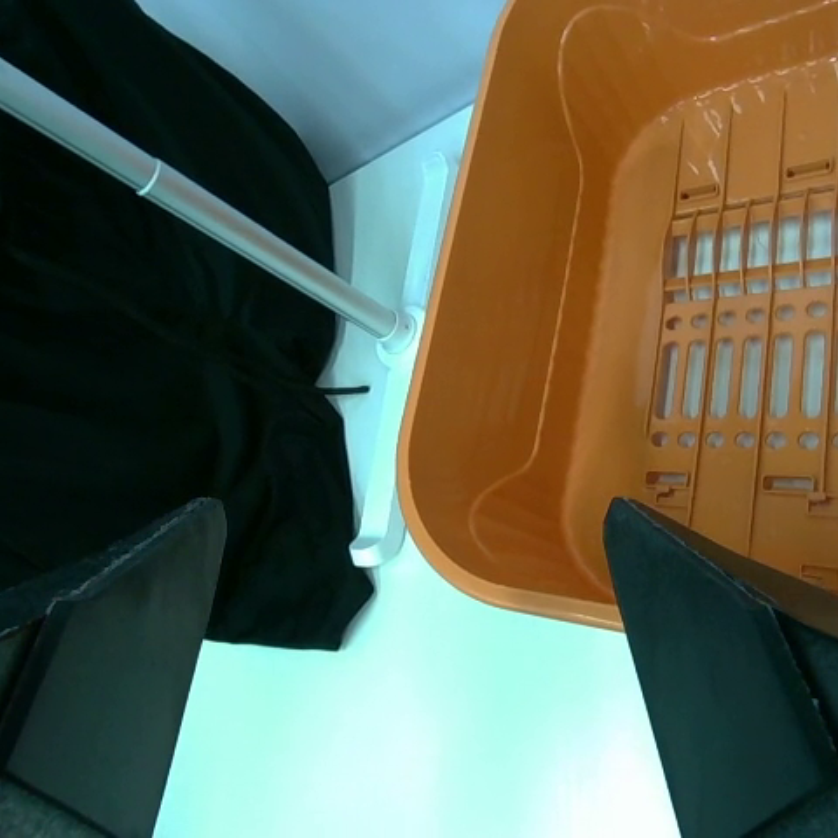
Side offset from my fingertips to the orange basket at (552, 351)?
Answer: 8.4 cm to the right
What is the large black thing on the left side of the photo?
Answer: It is a piece of black fabric, possibly a garment.
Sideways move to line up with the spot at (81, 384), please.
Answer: 23.5 cm to the left
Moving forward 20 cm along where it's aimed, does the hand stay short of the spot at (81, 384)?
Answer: yes
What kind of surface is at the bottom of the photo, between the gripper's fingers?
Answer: A plain, pale, smooth surface
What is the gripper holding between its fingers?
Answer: Nothing
